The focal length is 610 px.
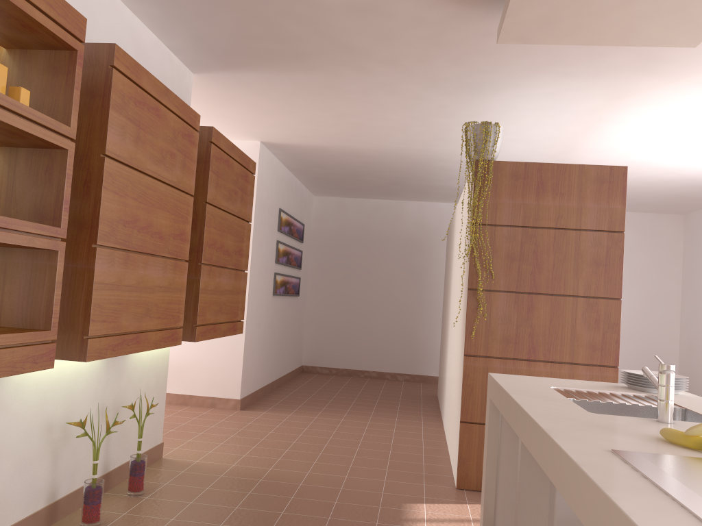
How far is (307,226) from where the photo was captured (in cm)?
828

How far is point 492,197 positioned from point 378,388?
14.0 feet

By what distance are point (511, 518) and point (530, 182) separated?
211cm

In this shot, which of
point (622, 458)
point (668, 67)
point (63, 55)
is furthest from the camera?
point (668, 67)

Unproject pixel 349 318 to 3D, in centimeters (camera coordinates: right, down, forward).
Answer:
(-2, 77, 850)

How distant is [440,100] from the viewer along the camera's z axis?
13.8ft

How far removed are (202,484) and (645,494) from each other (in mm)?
2830

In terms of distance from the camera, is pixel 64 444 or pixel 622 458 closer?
pixel 622 458

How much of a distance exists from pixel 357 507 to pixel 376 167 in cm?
401

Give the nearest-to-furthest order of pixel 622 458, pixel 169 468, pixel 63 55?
1. pixel 622 458
2. pixel 63 55
3. pixel 169 468

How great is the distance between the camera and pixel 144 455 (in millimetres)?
3215

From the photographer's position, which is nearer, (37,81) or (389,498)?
(37,81)

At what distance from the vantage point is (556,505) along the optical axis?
5.42 ft

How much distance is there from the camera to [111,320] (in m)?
2.39

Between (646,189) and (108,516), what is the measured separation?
20.1 feet

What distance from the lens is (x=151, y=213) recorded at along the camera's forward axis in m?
2.68

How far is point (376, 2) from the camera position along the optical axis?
287cm

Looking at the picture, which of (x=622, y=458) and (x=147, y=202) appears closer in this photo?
(x=622, y=458)

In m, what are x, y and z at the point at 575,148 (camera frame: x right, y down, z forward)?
(1.92, -0.98, 5.20)

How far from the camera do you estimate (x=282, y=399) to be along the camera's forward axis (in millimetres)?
6258

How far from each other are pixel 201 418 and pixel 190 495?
195 cm

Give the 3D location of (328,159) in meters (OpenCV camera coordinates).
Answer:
(-0.23, -1.07, 6.24)

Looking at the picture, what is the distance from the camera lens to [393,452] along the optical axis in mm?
4413
